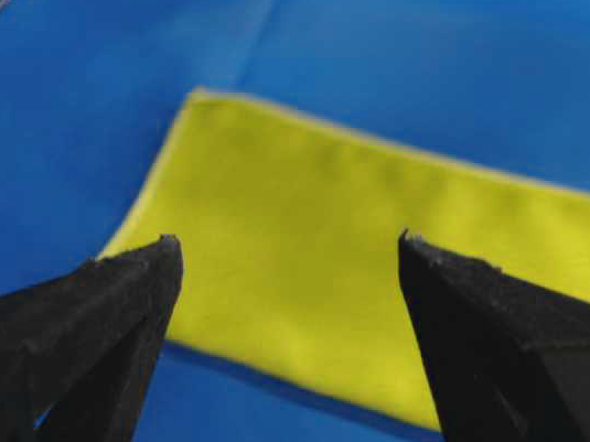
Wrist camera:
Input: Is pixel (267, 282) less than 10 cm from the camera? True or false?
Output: false
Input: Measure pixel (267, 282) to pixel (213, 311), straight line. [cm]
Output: Just about 2.9 cm.
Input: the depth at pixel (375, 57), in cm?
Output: It's about 42.8 cm away.
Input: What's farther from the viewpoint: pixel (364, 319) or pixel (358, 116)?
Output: My answer is pixel (358, 116).
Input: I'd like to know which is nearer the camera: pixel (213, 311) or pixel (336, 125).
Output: pixel (213, 311)
